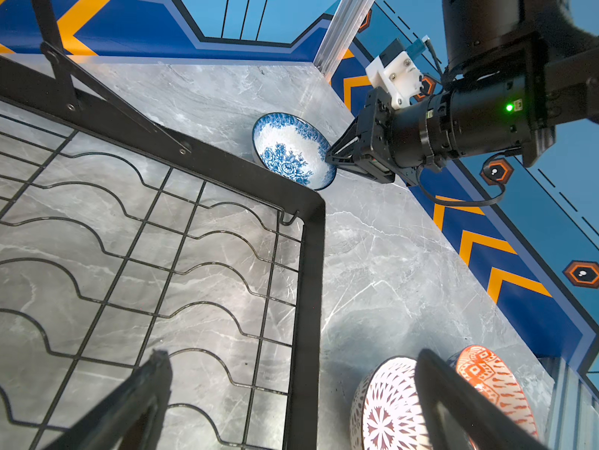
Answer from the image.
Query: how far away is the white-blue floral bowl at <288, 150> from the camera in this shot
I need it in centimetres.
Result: Maybe 36.2 cm.
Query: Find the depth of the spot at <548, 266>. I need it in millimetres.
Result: 442 mm.
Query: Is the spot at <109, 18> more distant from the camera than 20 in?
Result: No
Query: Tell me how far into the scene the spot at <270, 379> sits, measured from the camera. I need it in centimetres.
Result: Approximately 23.7 cm.
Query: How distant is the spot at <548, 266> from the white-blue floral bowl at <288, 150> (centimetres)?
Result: Looks like 48.2 cm.
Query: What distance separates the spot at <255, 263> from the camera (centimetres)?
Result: 28.0 cm from the camera.
